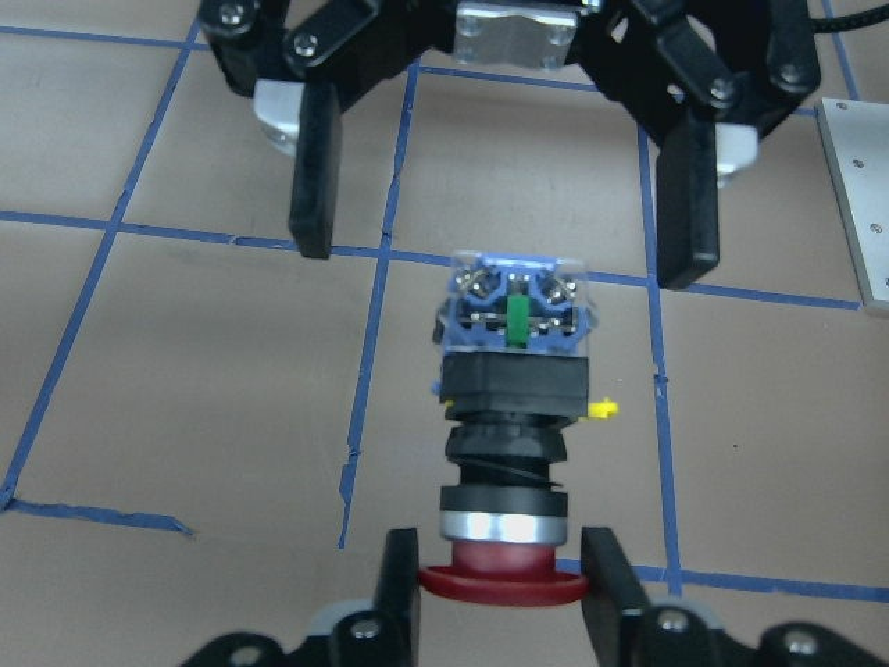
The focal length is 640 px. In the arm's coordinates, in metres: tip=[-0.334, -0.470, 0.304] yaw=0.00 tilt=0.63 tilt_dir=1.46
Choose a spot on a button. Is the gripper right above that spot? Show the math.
Button: pixel (511, 403)
Spot straight below the gripper: (498, 567)
Error right in the picture ≈ -0.002 m
Error up in the picture ≈ 0.025 m
Picture right, in the arm's axes = (cos(yaw), sin(yaw)) = (cos(0.00), sin(0.00)) = (1.000, 0.000)
Picture up, in the arm's axes = (-sin(yaw), cos(yaw)) = (0.000, 1.000)
Move = error right * picture right + error up * picture up = -0.002 * (1.000, 0.000) + 0.025 * (0.000, 1.000) = (-0.002, 0.025) m
Target = tip + move = (-0.334, -0.470) + (-0.002, 0.025) = (-0.336, -0.445) m
Length of the move = sqrt((-0.002)^2 + 0.025^2) = 0.025 m
Lined up (within 0.02 m)? 0.025 >= 0.02, so no
